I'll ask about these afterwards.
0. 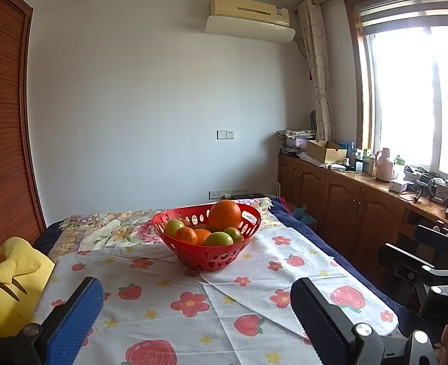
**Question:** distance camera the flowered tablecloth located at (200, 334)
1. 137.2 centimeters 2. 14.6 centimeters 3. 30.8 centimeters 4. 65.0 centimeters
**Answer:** 3

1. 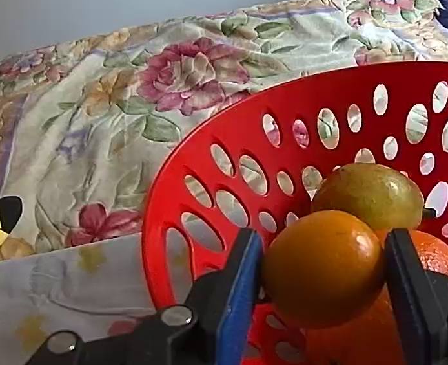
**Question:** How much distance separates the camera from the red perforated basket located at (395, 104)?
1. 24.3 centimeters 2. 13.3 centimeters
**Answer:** 1

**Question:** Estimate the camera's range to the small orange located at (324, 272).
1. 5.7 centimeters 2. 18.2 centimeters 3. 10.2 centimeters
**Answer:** 3

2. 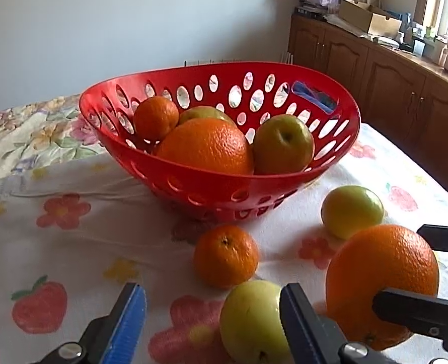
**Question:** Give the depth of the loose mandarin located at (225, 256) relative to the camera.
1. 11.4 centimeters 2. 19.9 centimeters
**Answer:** 2

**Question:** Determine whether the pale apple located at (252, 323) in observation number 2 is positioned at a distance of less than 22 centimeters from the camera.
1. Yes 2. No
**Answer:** 1

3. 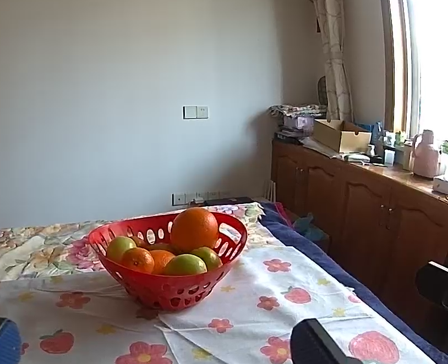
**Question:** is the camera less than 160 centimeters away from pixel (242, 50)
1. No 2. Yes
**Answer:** 1

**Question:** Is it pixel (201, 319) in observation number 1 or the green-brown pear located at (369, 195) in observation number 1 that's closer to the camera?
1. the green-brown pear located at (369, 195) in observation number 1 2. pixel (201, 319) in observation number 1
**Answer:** 2

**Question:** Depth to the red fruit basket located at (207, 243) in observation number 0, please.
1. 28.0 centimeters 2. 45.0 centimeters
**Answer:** 2

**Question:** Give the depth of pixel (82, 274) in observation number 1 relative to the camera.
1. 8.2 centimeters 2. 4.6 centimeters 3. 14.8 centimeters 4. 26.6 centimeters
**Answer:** 4

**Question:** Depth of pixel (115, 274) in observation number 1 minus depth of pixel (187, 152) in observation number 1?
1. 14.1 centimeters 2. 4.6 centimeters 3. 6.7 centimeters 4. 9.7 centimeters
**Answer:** 3

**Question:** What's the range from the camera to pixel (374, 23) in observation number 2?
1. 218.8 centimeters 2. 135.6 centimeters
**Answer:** 2

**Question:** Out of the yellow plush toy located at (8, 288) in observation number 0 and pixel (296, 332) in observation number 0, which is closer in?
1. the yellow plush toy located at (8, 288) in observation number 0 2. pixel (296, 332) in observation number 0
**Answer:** 2

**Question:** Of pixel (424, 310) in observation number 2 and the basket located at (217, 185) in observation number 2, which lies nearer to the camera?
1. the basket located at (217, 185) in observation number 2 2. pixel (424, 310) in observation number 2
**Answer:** 2

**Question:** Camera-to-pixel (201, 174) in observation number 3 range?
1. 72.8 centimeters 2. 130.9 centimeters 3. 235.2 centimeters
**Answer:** 3

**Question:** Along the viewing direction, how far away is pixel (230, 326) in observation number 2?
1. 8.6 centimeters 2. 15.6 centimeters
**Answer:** 2

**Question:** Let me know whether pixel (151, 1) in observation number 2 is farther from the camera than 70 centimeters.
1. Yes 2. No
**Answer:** 1

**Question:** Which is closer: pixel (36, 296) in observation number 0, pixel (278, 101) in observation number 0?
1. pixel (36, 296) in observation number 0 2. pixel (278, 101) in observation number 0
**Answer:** 1

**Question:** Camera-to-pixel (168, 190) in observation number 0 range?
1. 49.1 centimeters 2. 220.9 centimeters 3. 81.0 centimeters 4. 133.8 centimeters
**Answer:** 2

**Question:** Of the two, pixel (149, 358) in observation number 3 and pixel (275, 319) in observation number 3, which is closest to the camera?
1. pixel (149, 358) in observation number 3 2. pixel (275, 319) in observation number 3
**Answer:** 1

